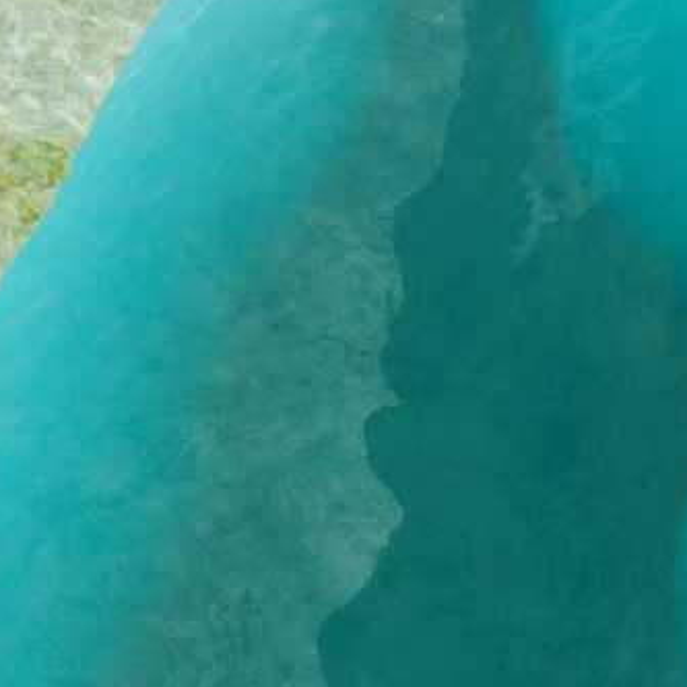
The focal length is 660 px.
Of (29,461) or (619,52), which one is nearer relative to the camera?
(619,52)

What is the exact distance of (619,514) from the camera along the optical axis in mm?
14467

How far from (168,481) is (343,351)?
551 cm

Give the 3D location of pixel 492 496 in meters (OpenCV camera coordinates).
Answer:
(3.52, 3.58, 16.36)

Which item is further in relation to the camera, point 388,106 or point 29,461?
point 388,106

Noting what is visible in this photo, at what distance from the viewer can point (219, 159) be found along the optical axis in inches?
733

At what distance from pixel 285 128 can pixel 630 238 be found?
9893 millimetres

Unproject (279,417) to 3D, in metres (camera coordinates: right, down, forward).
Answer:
(-1.61, 1.77, 16.44)

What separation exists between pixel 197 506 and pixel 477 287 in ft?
31.0

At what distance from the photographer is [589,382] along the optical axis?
52.4 ft

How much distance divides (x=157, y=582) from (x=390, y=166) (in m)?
12.5

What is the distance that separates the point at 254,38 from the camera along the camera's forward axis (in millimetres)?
19756

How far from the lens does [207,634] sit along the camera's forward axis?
49.5ft

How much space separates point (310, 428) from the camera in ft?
51.8

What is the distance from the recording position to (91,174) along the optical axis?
1898 centimetres

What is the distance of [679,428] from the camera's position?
11.5 metres

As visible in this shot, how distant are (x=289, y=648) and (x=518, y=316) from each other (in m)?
9.39

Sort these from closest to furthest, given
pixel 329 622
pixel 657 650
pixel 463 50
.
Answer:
pixel 657 650
pixel 329 622
pixel 463 50

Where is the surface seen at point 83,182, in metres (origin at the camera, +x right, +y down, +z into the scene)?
(-7.71, -4.80, 18.85)

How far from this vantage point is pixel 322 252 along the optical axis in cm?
1823

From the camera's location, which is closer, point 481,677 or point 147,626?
point 481,677

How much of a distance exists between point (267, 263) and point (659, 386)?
33.7ft

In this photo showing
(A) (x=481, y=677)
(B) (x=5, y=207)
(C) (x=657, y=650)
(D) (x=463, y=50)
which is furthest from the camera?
(D) (x=463, y=50)
